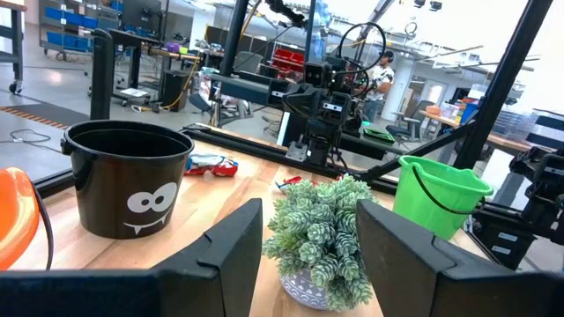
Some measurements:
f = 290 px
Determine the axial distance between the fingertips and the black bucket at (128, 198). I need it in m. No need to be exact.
0.19 metres

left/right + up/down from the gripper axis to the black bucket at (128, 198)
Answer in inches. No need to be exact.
7 inches to the left, then 4 inches down

